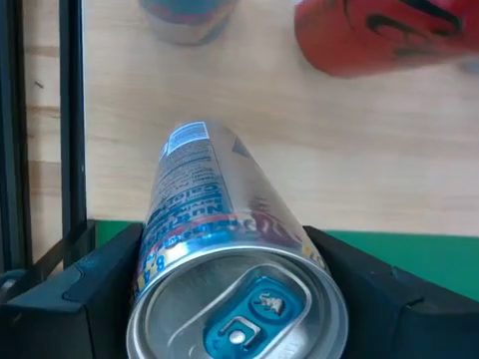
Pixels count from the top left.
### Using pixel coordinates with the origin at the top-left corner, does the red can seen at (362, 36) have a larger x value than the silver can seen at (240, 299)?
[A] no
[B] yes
[B] yes

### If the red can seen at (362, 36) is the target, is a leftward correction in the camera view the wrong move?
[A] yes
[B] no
[A] yes

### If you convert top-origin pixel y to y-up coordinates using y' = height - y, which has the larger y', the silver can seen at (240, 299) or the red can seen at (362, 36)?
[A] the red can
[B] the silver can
[A] the red can

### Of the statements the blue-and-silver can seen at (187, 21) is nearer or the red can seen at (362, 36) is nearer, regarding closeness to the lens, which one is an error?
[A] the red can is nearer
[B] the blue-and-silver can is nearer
[B] the blue-and-silver can is nearer

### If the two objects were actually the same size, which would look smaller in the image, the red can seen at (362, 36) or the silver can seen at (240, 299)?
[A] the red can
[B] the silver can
[A] the red can

